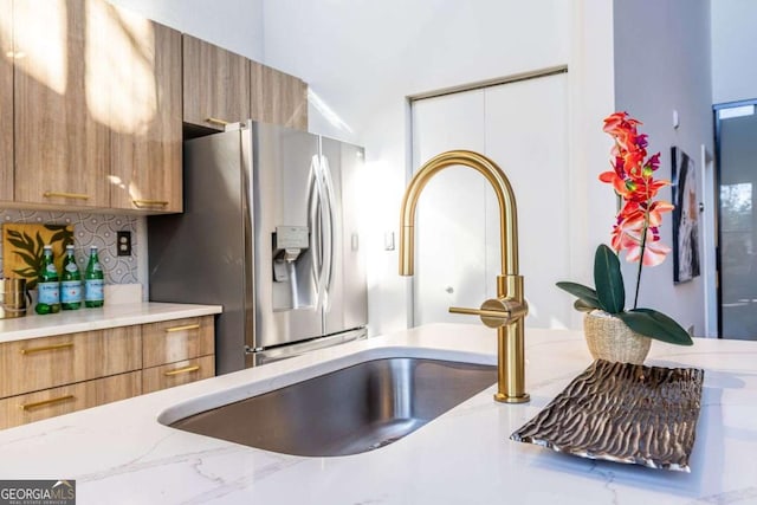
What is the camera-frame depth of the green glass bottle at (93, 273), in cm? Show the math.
Edges: (94, 246), (94, 307)
True size parallel to the image plane: about 29.1 cm
Apparent size = 307 - 246 = 61 px
Focal length: about 530 px
Distance from the camera = focal length * true size / apparent size = 530 * 29.1 / 61 = 252.8 cm
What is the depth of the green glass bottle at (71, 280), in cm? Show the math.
Edges: (71, 243), (71, 309)
True size parallel to the image plane: about 30.0 cm
Apparent size = 309 - 243 = 66 px
Distance from the camera = focal length * true size / apparent size = 530 * 30.0 / 66 = 240.9 cm
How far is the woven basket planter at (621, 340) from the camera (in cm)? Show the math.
Edges: (585, 340), (652, 340)
True size parallel to the image plane: about 12.5 cm
Apparent size = 652 - 585 = 67 px
Distance from the camera = focal length * true size / apparent size = 530 * 12.5 / 67 = 98.9 cm
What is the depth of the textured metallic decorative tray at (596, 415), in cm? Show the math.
Edges: (513, 432), (690, 459)
True size parallel to the image plane: about 22.6 cm
Apparent size = sqrt((690 - 513)^2 + (459 - 432)^2) = 179 px
Distance from the camera = focal length * true size / apparent size = 530 * 22.6 / 179 = 66.9 cm
